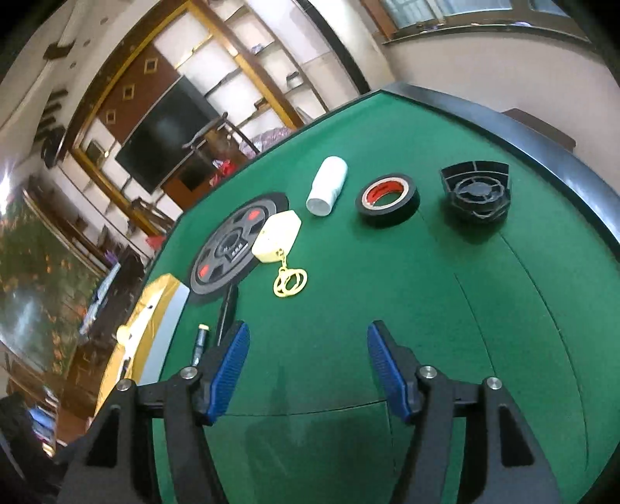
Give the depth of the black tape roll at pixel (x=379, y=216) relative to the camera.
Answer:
The z-distance from the camera to the black tape roll at pixel (x=379, y=216) is 20 cm.
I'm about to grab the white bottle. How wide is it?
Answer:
For the white bottle, the width is 3 cm.
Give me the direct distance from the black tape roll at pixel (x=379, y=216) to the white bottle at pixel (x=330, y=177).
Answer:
The vector from the black tape roll at pixel (x=379, y=216) to the white bottle at pixel (x=330, y=177) has a length of 9 cm.
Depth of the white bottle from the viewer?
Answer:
The camera sees the white bottle at a depth of 26 cm.
